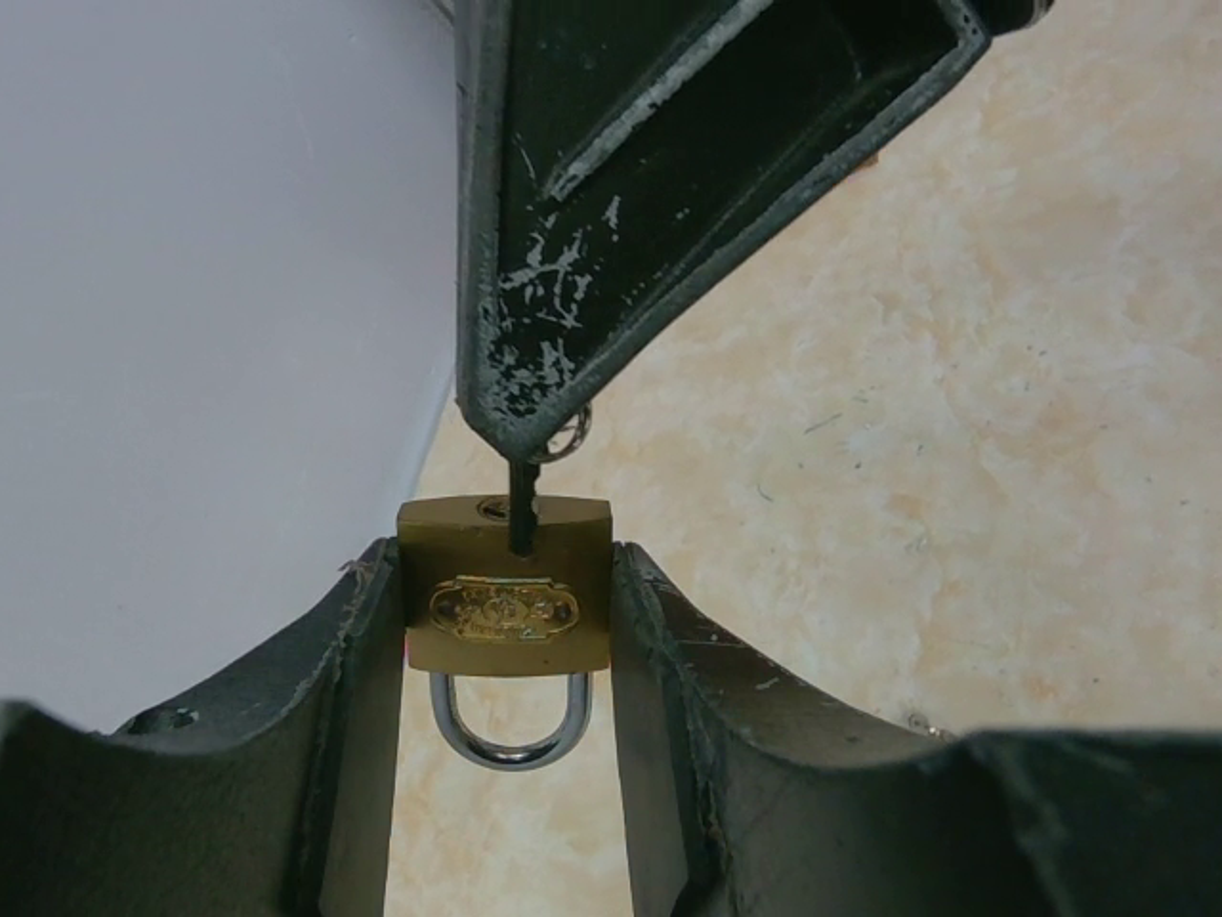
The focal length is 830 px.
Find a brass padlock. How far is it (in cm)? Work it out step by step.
Pixel: (505, 610)
Opposite edges: (505, 497), (505, 675)
Apparent span = 675 - 497 = 178 px
True span ~ 3.1 cm
Distance = focal length * true span / apparent span = 830 * 3.1 / 178 = 14.5 cm
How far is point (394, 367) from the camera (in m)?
0.78
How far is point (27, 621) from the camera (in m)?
0.56
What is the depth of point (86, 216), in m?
0.59
